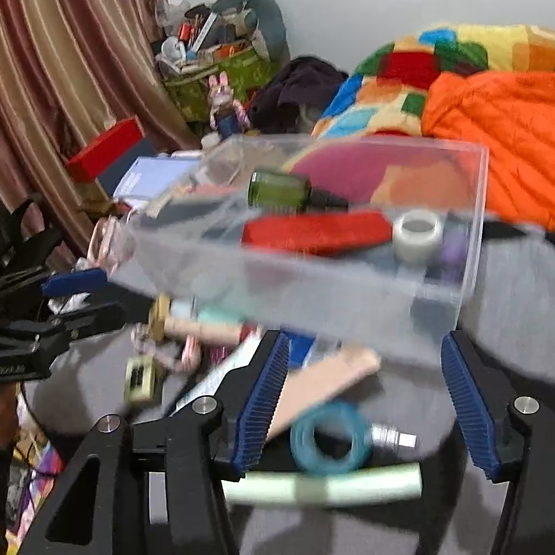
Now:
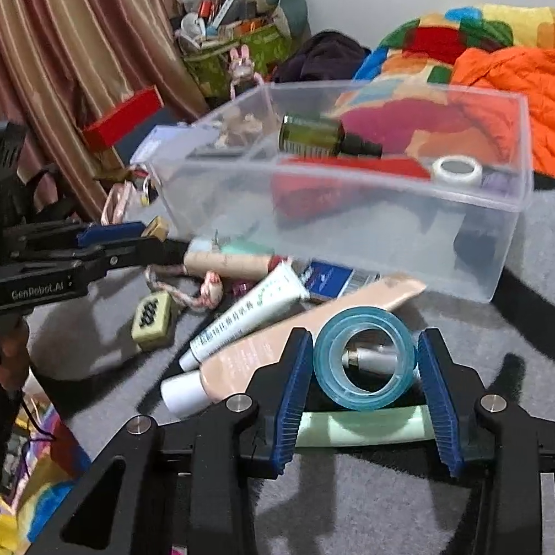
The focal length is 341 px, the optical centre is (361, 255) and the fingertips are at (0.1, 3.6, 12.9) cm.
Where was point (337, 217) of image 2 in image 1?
[302, 282]
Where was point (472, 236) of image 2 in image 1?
[426, 304]
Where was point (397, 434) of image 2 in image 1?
[367, 493]
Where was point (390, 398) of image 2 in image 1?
[354, 464]
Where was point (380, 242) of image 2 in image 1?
[341, 308]
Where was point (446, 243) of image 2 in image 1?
[402, 310]
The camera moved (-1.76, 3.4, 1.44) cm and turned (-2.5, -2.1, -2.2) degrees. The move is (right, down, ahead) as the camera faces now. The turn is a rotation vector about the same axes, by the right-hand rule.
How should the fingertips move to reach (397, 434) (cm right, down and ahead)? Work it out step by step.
Match in image 1: (367, 493)
Lens distortion: too large to triangulate
Depth ~ 12.4 cm
Right of the camera ~ 1.4 cm
Down from the camera ~ 7.2 cm
From the fingertips = (right, down, depth) - fingertips = (1.4, 7.2, 12.4) - (0.1, 3.6, 12.9) = (1.3, 3.6, -0.5) cm
Is that point where the fingertips would close? no
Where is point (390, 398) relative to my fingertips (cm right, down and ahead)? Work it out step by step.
Match in image 1: (354, 464)
Lens distortion: too large to triangulate
Depth ~ 11.6 cm
Right of the camera ~ 1.0 cm
Down from the camera ~ 5.2 cm
From the fingertips = (right, down, depth) - fingertips = (1.0, 5.2, 11.6) - (0.1, 3.6, 12.9) = (0.9, 1.6, -1.3) cm
Is that point where the fingertips would close? maybe
